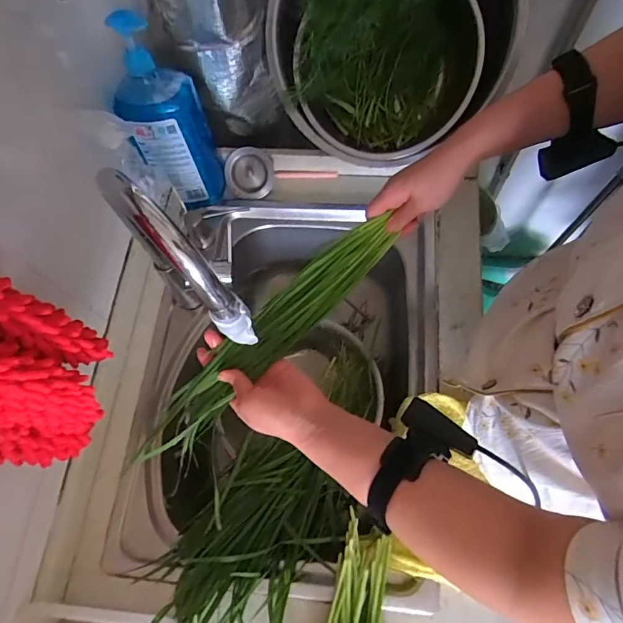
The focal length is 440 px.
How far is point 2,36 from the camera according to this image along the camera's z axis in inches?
21.78

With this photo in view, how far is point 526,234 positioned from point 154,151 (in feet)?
3.882

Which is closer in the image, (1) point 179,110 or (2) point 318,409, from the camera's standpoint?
(2) point 318,409

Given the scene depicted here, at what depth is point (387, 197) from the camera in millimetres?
503

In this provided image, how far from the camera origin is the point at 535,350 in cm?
41.3

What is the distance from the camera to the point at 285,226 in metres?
0.758

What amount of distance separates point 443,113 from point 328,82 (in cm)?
19.5

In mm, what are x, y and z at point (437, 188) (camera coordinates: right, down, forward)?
(136, -133, 475)

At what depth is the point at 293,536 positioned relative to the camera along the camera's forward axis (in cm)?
58.3

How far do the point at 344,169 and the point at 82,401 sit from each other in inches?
21.95

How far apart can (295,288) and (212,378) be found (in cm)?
14.1

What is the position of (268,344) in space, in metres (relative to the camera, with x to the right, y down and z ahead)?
(-0.050, 0.038, 0.512)

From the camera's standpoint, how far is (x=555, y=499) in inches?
16.84

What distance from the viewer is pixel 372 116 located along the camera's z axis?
719 mm

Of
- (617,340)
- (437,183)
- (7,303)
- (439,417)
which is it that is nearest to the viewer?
(617,340)

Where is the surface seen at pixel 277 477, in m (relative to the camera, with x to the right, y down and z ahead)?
(-0.049, 0.241, 0.638)

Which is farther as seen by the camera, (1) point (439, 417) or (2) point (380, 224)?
(2) point (380, 224)

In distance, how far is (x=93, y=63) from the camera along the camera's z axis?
63.6 centimetres

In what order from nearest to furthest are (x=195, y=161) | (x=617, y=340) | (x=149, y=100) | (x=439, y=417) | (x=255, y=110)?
(x=617, y=340), (x=439, y=417), (x=149, y=100), (x=195, y=161), (x=255, y=110)

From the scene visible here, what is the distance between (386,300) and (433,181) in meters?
0.405

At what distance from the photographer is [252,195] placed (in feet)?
2.489

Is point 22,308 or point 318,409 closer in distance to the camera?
point 22,308

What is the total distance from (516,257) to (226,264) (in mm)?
1119
